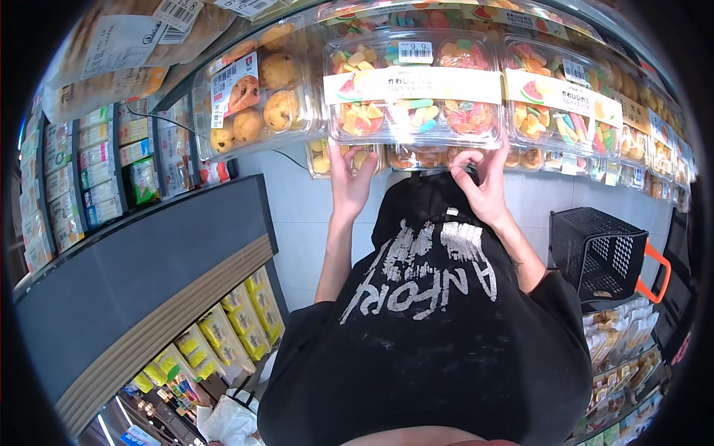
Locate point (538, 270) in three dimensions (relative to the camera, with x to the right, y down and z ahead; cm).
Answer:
(29.9, 6.2, 28.5)

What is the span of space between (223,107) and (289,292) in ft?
5.877

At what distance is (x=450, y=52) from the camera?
0.190 meters

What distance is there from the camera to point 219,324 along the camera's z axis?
1210mm

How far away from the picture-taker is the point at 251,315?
1535 mm

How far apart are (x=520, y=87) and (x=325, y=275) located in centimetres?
39.6

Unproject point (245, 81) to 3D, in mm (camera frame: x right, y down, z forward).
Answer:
(-143, -195, 221)

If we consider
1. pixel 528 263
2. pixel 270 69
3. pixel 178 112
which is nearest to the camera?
pixel 270 69

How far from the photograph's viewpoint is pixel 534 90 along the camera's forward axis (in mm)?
166

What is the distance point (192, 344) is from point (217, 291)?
407mm

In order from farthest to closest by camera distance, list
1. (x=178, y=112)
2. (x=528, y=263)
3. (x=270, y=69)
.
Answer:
(x=178, y=112) > (x=528, y=263) > (x=270, y=69)

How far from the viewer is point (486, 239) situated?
316 millimetres

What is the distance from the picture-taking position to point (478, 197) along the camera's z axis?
0.252 m

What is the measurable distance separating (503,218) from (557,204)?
1.237m

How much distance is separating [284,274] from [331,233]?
62.83 inches

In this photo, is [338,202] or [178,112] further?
[178,112]

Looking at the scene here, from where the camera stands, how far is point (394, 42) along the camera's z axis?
0.199 m

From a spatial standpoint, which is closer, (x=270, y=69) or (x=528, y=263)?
(x=270, y=69)

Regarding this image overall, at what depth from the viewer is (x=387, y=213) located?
1.596ft

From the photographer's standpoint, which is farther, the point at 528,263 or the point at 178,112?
the point at 178,112

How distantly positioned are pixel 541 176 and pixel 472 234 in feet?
3.845

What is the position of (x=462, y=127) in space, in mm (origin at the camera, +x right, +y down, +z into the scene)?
(130, -129, 235)

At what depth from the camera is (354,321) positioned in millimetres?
237
